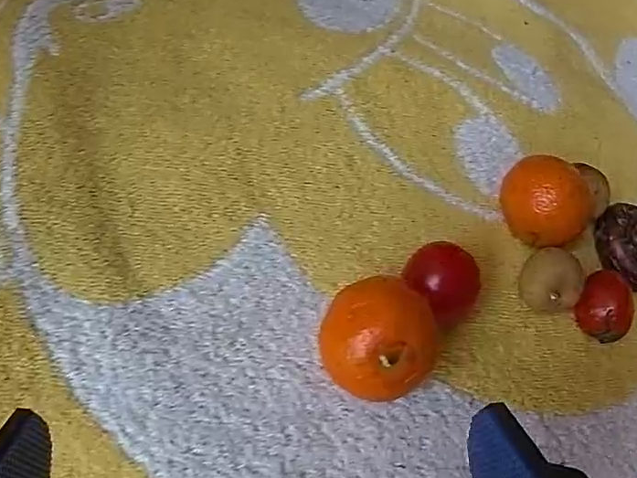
I'm about to grab the orange at (378, 331). How wide is it? Roughly is fine. -> The orange at (378, 331): about 4 cm.
From the yellow terry towel at (58, 162), how far is the orange at (378, 331)? Roughly is fine. -> 13 cm
checking depth order, the yellow terry towel at (58, 162) or the orange at (378, 331) nearer the camera? -> The orange is closer to the camera.
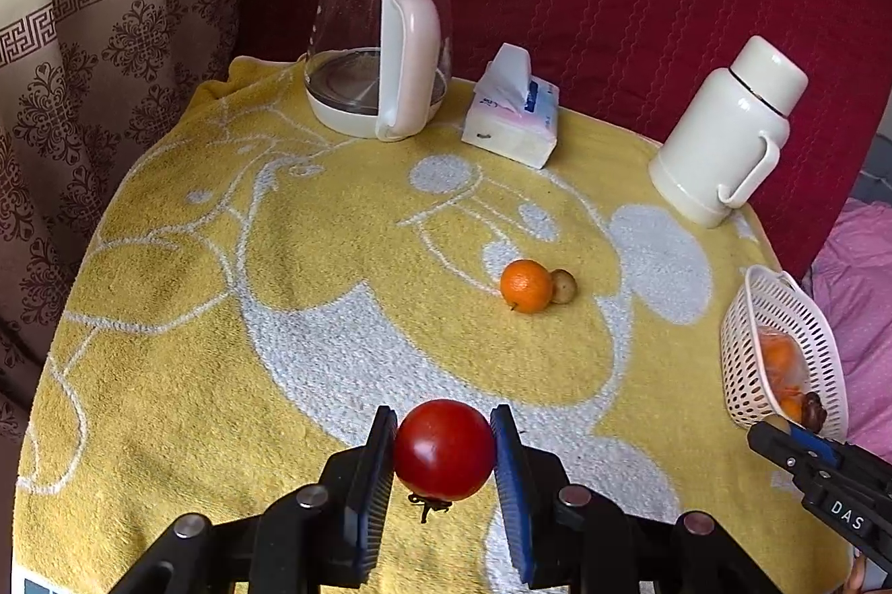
From the tangerine at (527, 288), how far is the pink handle at (415, 6)? Roughly is fine. -> 23 cm
checking depth order, the tissue pack at (512, 112) or the pink handle at (415, 6) nearer the camera? -> The pink handle is closer to the camera.
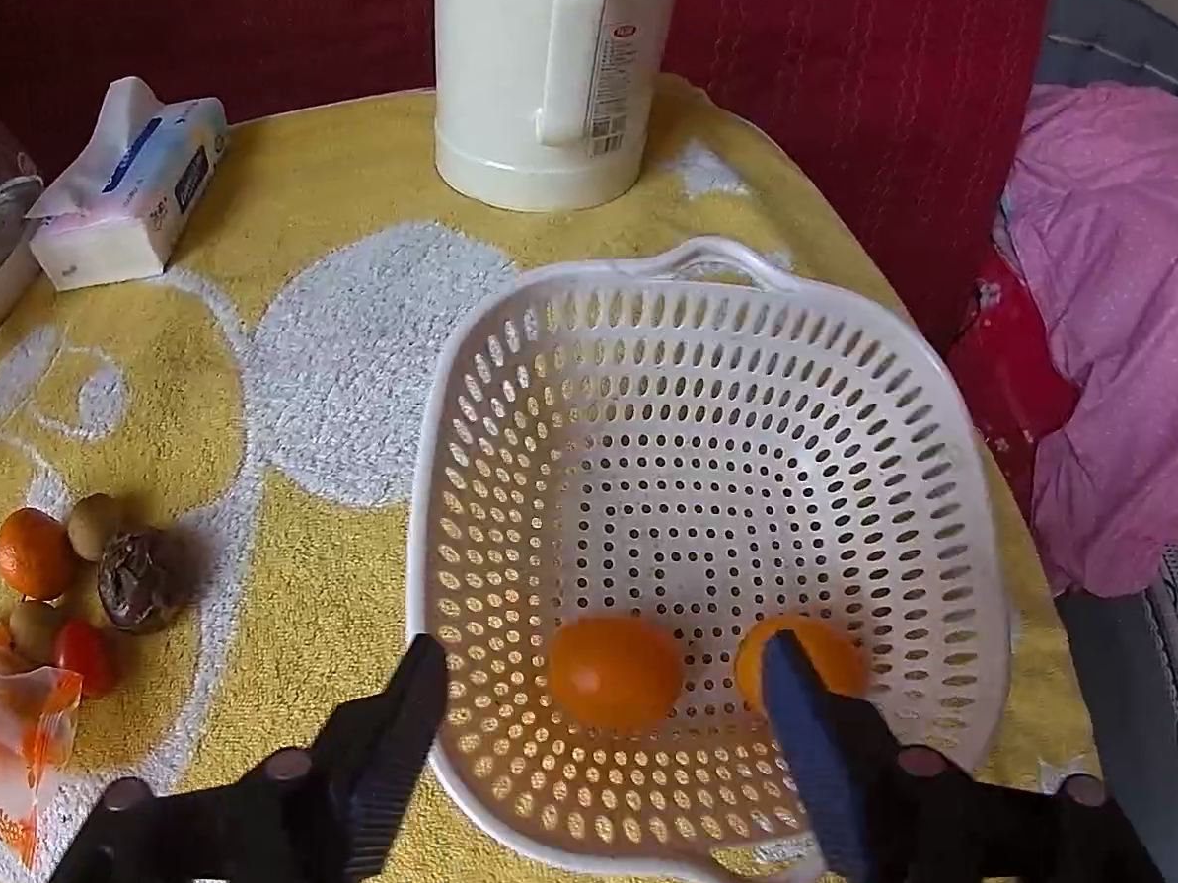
From the orange at (612, 670), how far is the tissue pack at (113, 215)? Roughly is fine. -> 33 cm
checking depth order, the orange at (612, 670) or the towel at (245, 394) nearer the camera? -> The orange is closer to the camera.
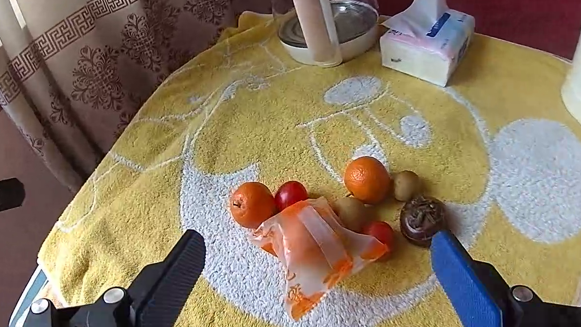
From the orange at (366, 178), how far is the tissue pack at (425, 42)? Roughly is fine. -> 19 cm
checking depth order, the red fruit at (293, 191) or the tissue pack at (425, 42) nearer the camera? -> The red fruit is closer to the camera.
